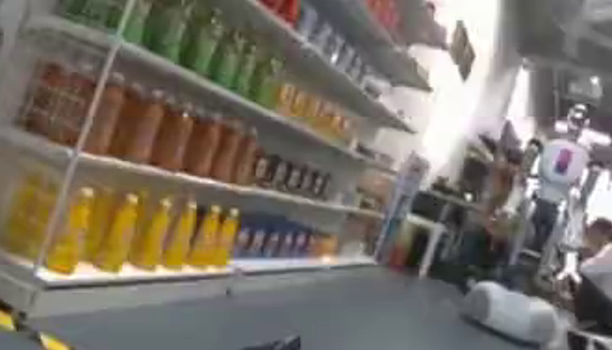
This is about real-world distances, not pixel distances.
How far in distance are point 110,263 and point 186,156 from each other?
46.6 cm

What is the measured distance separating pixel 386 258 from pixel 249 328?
11.024ft

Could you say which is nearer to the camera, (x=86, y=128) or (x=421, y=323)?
(x=86, y=128)

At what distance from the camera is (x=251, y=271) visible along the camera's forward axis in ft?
9.26

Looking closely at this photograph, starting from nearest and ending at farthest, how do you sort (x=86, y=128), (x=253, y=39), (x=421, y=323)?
(x=86, y=128), (x=253, y=39), (x=421, y=323)

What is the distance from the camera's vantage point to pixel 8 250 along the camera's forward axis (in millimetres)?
1774

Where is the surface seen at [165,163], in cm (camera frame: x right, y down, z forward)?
(-43.5, -3.3, 207.2)

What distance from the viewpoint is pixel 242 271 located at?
2.75 m

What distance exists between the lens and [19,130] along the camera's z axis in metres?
1.77

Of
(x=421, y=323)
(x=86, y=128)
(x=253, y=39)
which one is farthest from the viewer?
(x=421, y=323)

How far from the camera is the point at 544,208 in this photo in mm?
4181

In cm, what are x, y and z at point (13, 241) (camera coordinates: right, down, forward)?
(-76.2, 18.0, 177.1)

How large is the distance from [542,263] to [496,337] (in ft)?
2.65

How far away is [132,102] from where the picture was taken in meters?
1.90

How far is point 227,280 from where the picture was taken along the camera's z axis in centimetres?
264.4

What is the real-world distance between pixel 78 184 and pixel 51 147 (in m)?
0.13

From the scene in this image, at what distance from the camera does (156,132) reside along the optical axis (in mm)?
1978

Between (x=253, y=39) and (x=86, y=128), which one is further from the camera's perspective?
(x=253, y=39)

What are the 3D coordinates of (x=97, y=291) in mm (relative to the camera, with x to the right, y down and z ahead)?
(-596, 343, 1900)

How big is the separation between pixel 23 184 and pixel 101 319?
43.4 centimetres

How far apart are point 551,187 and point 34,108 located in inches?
133.31

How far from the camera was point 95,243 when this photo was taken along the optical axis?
1912mm
